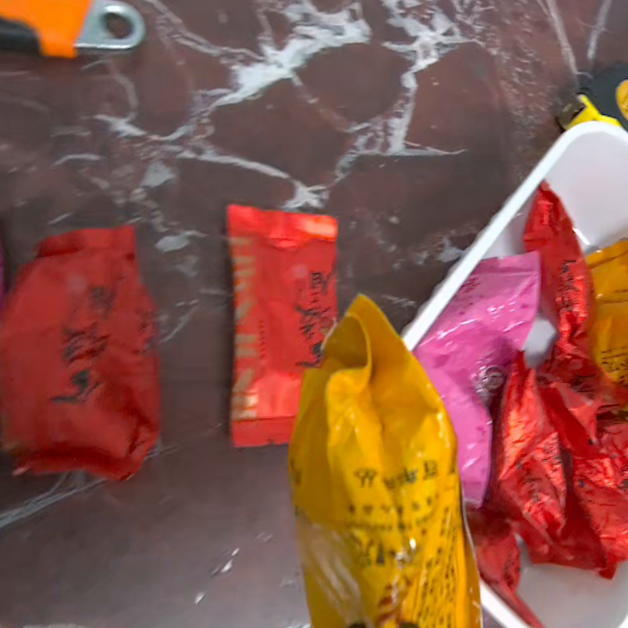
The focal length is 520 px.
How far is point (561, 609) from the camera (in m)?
0.252
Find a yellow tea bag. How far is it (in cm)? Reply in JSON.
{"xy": [373, 450], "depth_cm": 8.3}
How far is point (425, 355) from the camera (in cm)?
23.5
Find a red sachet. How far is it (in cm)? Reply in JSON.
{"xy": [75, 330], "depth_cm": 19.4}
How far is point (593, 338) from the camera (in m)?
0.324
